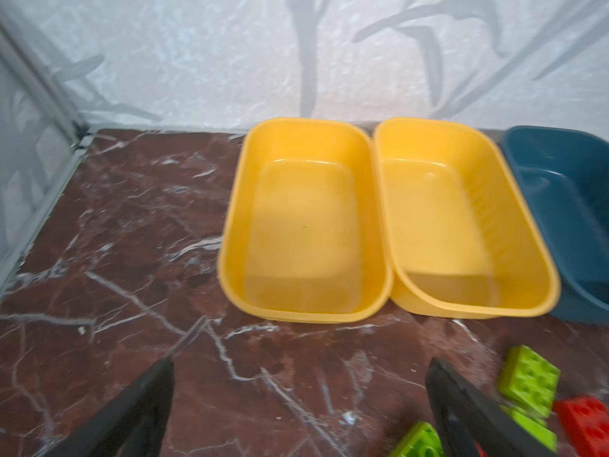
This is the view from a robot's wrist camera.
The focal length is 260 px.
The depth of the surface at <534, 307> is 23.8 centimeters.
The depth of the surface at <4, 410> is 22.5 centimeters.
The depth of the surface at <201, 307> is 28.0 centimeters.
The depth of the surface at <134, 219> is 32.8 centimeters.
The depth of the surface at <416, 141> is 37.3 centimeters.
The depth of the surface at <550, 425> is 24.9 centimeters.
